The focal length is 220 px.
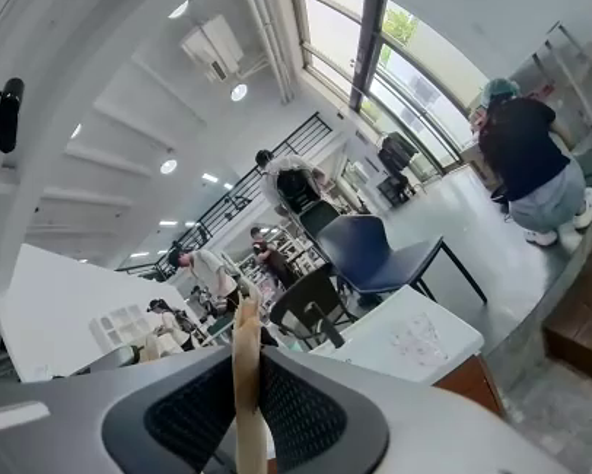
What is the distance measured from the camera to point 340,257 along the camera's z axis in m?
1.249

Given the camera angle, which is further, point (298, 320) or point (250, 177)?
point (250, 177)

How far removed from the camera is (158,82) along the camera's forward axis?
4.034 m

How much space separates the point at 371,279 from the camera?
47.04 inches

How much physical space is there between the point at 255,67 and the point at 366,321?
21.160 feet

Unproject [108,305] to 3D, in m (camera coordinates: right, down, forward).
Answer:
(-3.397, 1.285, 3.056)

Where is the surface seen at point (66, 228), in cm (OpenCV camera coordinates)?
(-701.3, -31.7, 460.5)

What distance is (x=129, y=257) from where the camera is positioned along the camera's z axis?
6.338 meters

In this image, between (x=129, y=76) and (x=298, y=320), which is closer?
(x=298, y=320)

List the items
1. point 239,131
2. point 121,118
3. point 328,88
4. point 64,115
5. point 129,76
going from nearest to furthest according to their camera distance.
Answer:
point 64,115
point 129,76
point 121,118
point 328,88
point 239,131

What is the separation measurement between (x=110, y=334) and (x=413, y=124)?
6631 millimetres

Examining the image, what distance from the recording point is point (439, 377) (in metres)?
0.357

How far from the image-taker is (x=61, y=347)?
1836mm

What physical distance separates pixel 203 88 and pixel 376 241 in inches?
246.82

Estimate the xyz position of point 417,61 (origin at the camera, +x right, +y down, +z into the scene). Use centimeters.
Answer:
(187.3, -251.4, 262.4)

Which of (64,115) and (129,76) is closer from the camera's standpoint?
(64,115)

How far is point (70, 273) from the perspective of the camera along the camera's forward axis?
2.719 metres

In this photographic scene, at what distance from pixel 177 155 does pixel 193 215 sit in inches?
79.73

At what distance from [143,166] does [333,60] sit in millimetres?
6122

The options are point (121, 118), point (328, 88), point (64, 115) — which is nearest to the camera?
point (64, 115)

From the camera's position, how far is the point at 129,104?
3946 mm

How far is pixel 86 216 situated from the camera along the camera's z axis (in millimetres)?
5003

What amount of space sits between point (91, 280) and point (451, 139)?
22.963ft
